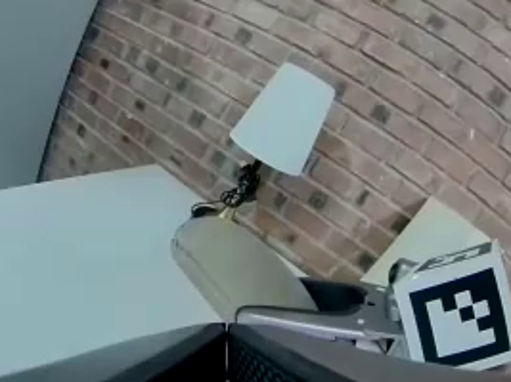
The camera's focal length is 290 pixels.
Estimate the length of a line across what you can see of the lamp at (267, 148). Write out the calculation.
Physical span ≈ 30.1 cm
Edge pixels: (240, 205), (305, 71)
Apparent span = √((305 - 240)² + (205 - 71)²) = 149 px
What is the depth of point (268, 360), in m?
0.079
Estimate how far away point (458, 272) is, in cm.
13.5
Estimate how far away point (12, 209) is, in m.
0.382
